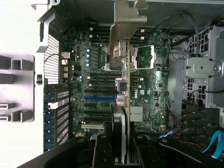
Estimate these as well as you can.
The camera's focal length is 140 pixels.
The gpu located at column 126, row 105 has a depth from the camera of 136 millimetres.
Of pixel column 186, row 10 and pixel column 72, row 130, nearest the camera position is pixel column 186, row 10.
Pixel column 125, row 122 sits 124 millimetres from the camera.
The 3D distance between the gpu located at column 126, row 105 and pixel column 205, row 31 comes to 343 millimetres.
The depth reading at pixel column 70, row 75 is 402 millimetres.
